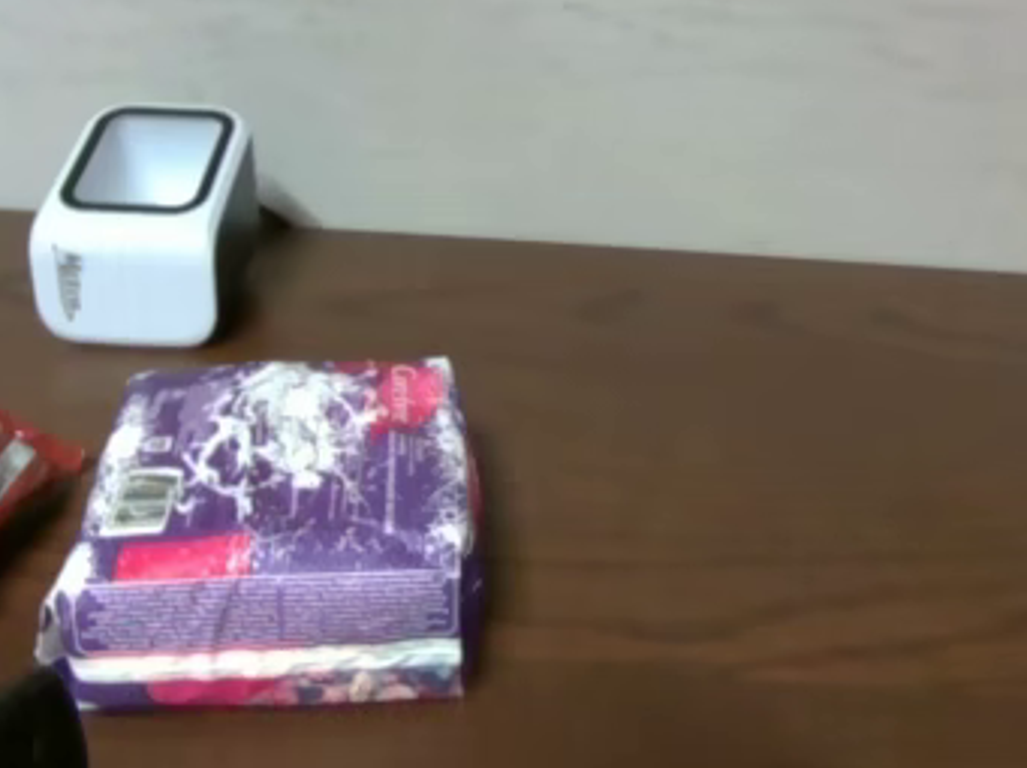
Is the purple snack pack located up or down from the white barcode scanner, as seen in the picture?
down
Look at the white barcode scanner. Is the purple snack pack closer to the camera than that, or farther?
closer
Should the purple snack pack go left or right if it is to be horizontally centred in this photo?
right
